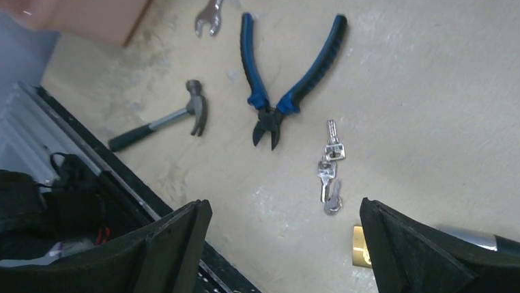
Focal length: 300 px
Query: In the photo, does the small hammer appear to the left of the hand?
Result: Yes.
Query: left or right of the gripper, the wrench at (209, 16)?
Result: left
Query: how much further does the gripper need to advance to be level with the wrench at (209, 16)
(in inches)
Result: 11.0
Query: how far is the small hammer in front of gripper along the direction its pointing
(in inches)
Result: 7.3
